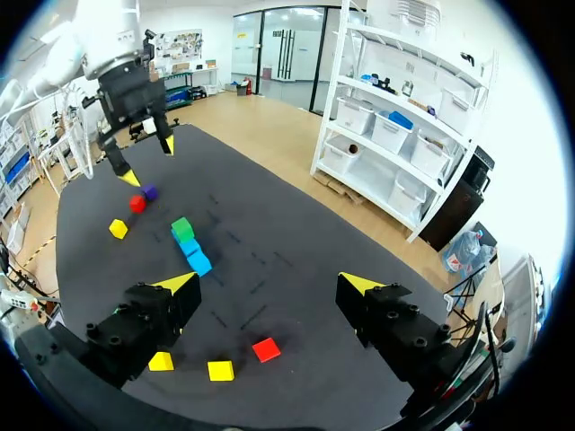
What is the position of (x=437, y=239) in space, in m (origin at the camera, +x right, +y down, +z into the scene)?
(1.438, 0.264, 1.208)

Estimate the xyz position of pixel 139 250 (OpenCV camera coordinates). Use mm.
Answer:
(-285, 86, 319)

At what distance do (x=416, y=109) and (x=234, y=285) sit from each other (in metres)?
1.359

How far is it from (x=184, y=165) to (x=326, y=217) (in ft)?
1.436

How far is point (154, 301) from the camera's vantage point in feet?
0.199

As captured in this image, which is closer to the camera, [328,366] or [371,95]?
[328,366]

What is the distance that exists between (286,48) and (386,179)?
9.921 ft

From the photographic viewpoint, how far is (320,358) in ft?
0.738

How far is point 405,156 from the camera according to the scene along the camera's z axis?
1139 millimetres

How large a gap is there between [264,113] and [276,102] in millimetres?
765

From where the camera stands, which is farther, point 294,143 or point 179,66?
point 179,66

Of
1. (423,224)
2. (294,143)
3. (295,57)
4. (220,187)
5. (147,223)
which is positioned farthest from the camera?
(295,57)

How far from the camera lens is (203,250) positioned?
0.344 metres

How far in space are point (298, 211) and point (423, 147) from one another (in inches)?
45.65

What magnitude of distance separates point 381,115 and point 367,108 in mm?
124

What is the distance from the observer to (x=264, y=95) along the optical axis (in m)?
3.672

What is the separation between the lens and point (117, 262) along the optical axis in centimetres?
28.6

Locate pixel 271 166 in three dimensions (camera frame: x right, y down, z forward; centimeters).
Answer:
(-3.6, -42.0, 183.1)

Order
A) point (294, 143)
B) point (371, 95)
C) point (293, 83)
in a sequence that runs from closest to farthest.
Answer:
point (371, 95), point (294, 143), point (293, 83)

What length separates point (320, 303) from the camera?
0.965 ft

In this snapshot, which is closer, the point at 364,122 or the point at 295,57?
the point at 364,122

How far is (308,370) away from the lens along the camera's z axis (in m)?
0.211

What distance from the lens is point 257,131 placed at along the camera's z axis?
235.6 centimetres
